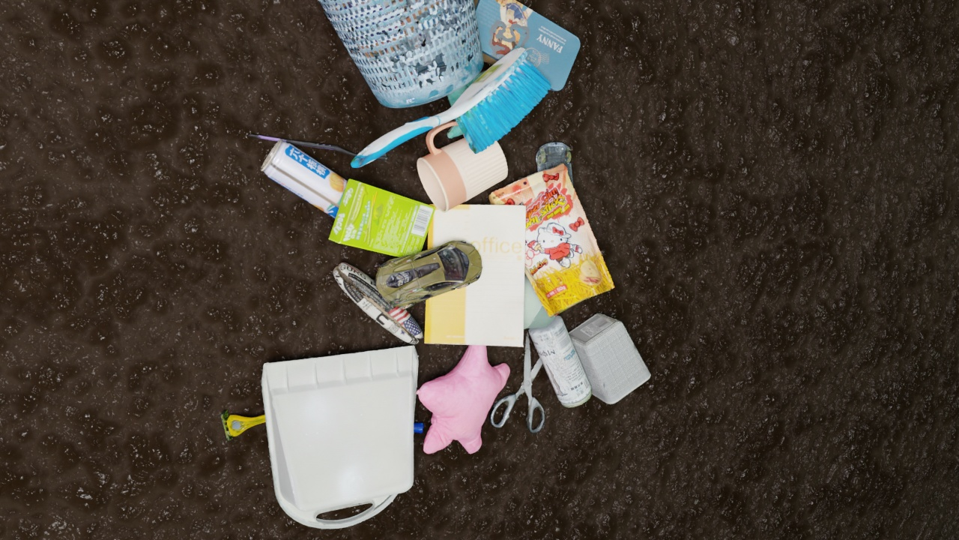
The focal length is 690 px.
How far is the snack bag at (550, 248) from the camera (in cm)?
102.2
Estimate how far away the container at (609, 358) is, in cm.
113.7
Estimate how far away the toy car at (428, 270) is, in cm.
96.7
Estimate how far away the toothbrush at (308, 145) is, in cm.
93.7
